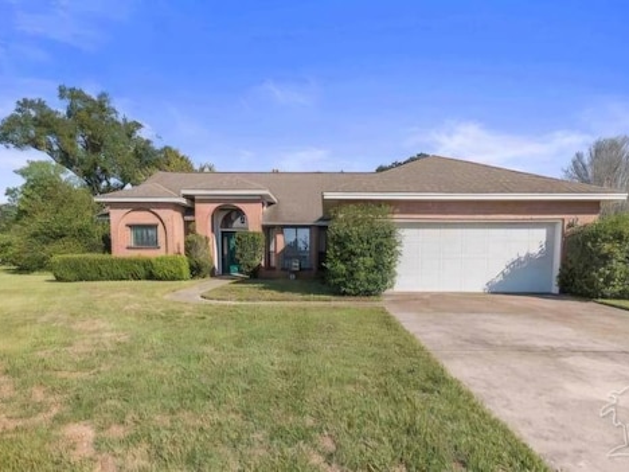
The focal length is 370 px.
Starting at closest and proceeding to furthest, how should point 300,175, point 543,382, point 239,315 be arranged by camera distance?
point 543,382 < point 239,315 < point 300,175

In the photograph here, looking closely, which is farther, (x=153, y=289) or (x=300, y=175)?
(x=300, y=175)

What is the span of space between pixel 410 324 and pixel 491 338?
1462 millimetres

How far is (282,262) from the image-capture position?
1710 centimetres

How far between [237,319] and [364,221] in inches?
185

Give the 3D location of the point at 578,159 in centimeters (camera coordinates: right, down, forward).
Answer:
(2634, -764, 3661)

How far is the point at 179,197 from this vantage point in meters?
16.8

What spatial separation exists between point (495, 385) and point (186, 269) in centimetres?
1330

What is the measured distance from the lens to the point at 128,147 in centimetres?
3733

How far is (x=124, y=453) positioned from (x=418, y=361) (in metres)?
3.51

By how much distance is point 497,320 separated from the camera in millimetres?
7519

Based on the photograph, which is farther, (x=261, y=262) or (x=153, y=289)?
(x=261, y=262)

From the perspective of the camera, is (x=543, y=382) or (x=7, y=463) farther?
(x=543, y=382)

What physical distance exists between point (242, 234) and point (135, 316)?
8.20m

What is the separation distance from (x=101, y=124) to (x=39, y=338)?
3633cm

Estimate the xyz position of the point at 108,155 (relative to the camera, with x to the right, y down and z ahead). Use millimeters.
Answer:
(-20337, -7940, 35950)

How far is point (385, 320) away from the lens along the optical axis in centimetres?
740

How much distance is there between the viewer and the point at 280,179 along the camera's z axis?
21.3 metres

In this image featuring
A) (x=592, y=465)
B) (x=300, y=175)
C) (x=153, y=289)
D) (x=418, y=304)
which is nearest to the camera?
(x=592, y=465)

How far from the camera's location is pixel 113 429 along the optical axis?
315cm

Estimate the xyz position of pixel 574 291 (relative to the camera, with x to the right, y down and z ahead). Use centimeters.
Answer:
(781, 166, 1102)

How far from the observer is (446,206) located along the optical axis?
11721mm

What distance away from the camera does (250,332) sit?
251 inches
